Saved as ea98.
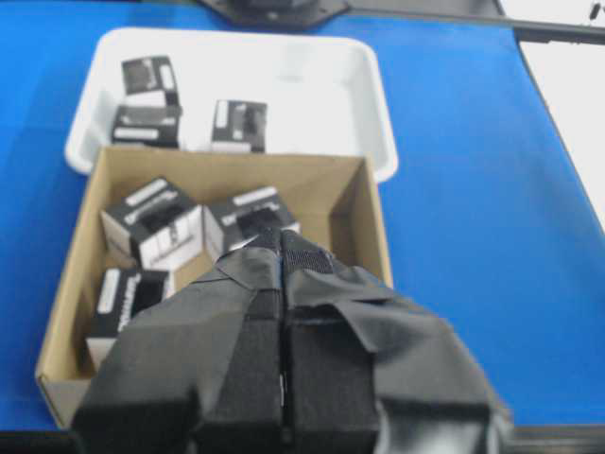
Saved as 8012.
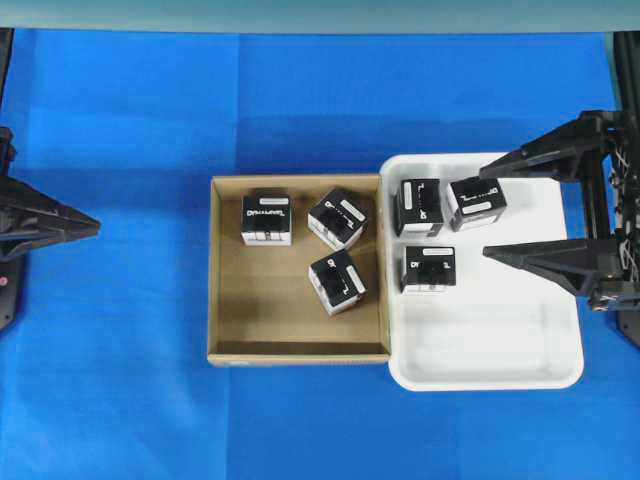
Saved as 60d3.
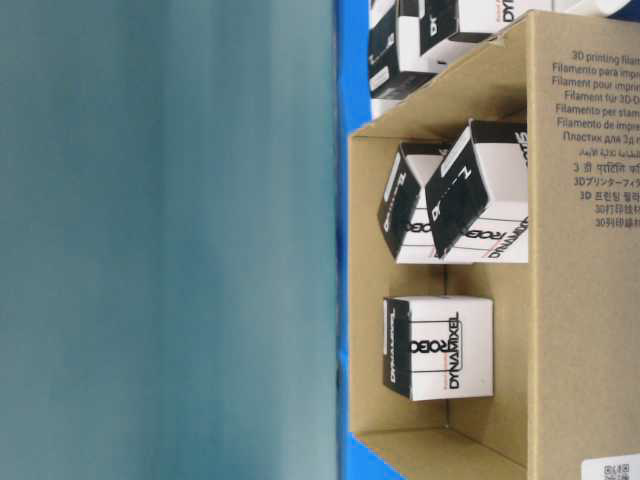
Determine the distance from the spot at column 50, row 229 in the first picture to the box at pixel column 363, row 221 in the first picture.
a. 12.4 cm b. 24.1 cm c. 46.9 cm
b.
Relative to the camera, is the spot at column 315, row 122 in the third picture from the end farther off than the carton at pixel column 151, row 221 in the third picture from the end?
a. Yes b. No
a.
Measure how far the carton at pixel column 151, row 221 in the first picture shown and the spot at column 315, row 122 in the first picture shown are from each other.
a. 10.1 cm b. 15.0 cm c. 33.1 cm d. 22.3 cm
d.
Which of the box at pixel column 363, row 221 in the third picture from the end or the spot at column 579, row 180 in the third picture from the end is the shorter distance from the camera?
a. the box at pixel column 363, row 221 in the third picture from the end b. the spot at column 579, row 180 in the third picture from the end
a.
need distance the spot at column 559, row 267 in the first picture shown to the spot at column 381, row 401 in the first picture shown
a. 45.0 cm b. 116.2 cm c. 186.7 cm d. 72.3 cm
a.
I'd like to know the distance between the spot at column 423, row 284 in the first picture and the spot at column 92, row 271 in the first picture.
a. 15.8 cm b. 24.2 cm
b.
